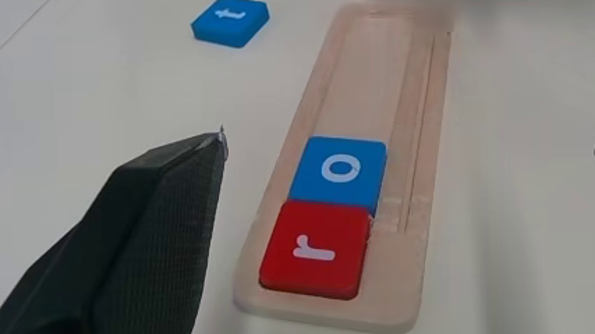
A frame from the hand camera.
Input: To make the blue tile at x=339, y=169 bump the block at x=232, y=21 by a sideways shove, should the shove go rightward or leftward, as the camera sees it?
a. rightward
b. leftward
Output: b
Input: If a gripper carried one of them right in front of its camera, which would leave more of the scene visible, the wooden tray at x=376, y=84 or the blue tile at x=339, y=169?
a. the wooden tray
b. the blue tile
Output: b
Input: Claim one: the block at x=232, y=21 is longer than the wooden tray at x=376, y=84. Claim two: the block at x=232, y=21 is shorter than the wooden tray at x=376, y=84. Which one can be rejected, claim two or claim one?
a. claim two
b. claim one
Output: b
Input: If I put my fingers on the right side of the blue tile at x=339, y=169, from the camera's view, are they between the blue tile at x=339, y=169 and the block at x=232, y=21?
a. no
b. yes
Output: a
